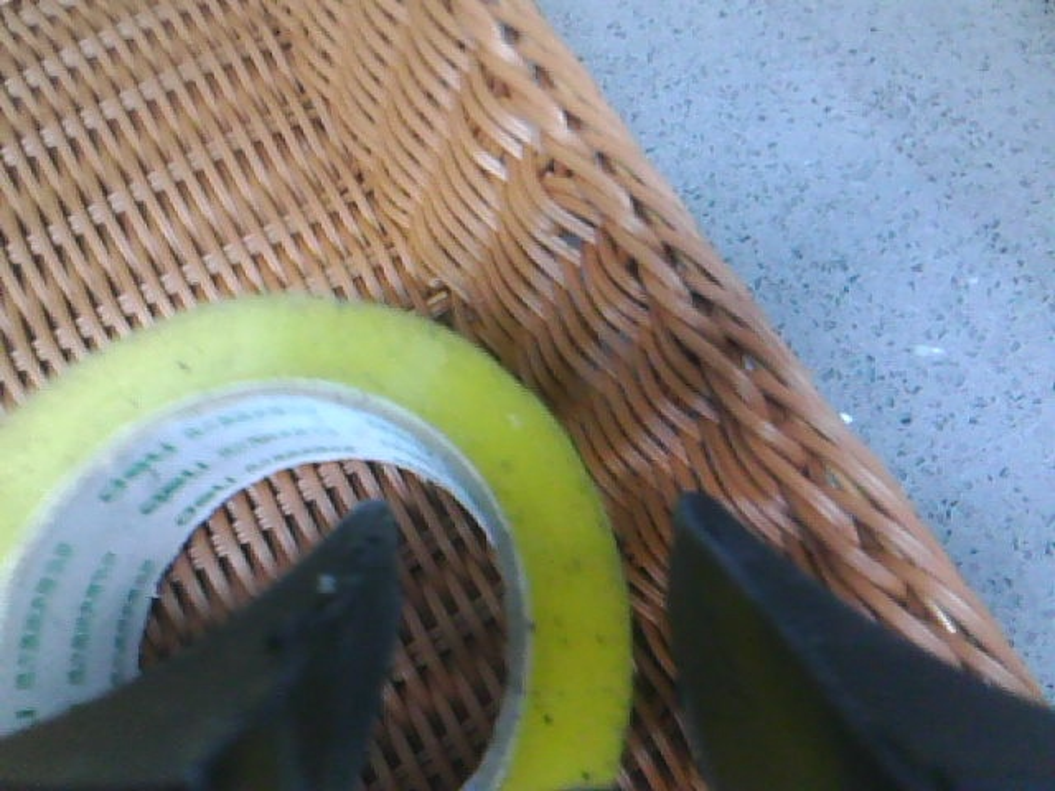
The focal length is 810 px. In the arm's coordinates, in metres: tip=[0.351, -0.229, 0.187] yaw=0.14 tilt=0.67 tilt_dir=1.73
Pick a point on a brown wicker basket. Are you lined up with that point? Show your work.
Brown wicker basket: pixel (419, 155)
Going straight down, the gripper lands at: (525, 594)
Gap right in the image ≈ -0.025 m
Gap up in the image ≈ 0.094 m
Image right, in the arm's axes = (cos(yaw), sin(yaw)) = (cos(0.14), sin(0.14)) = (0.990, 0.140)
Image up, in the arm's axes = (-sin(yaw), cos(yaw)) = (-0.140, 0.990)
Move = gap right * image right + gap up * image up = -0.025 * (0.990, 0.140) + 0.094 * (-0.140, 0.990) = (-0.038, 0.090) m
New position = tip + move = (0.351, -0.229) + (-0.038, 0.090) = (0.313, -0.139) m
Distance to move = sqrt((-0.038)^2 + 0.090^2) = 0.098 m
Lined up (within 0.02 m)? 0.098 >= 0.02, so no
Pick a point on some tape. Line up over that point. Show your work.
Tape: pixel (228, 394)
Going straight down, the gripper lands at: (525, 594)
Gap right in the image ≈ -0.049 m
Gap up in the image ≈ 0.030 m
Image right, in the arm's axes = (cos(yaw), sin(yaw)) = (cos(0.14), sin(0.14)) = (0.990, 0.140)
Image up, in the arm's axes = (-sin(yaw), cos(yaw)) = (-0.140, 0.990)
Move = gap right * image right + gap up * image up = -0.049 * (0.990, 0.140) + 0.030 * (-0.140, 0.990) = (-0.053, 0.023) m
New position = tip + move = (0.351, -0.229) + (-0.053, 0.023) = (0.298, -0.206) m
Distance to move = sqrt((-0.053)^2 + 0.023^2) = 0.058 m
Already lined up (within 0.02 m)? 0.058 >= 0.02, so no
